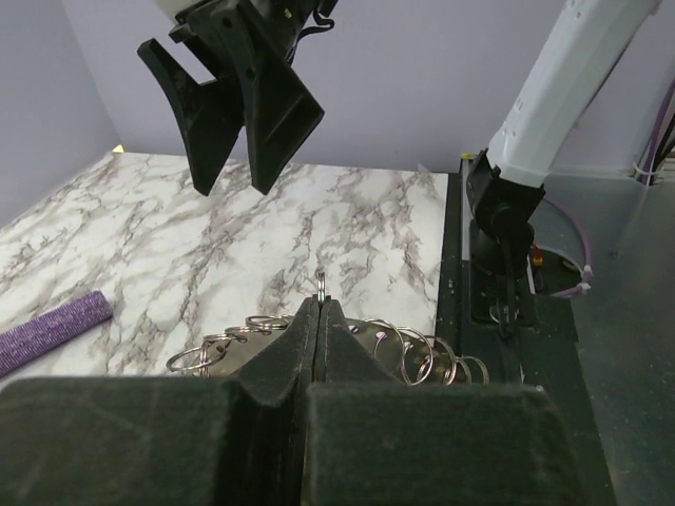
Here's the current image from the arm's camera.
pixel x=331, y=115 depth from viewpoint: 77.2 cm.
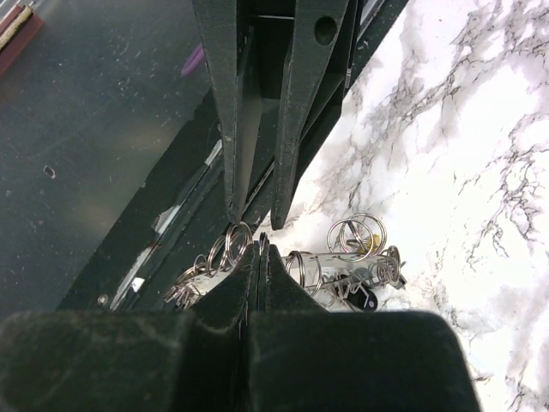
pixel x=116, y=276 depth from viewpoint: 37.8 cm.
